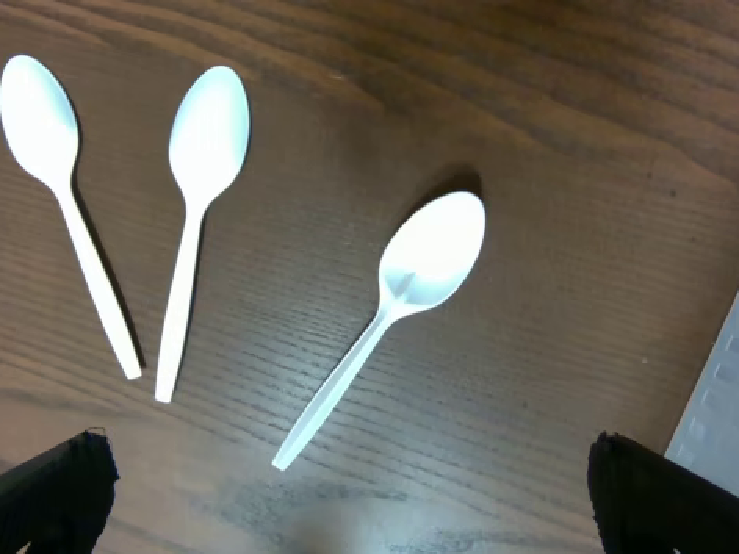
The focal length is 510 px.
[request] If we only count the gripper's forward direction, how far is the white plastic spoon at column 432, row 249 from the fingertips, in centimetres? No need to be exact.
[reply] 14 cm
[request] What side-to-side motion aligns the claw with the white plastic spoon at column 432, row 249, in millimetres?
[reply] Right: 39 mm
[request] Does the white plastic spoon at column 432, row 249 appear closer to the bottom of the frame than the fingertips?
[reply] No
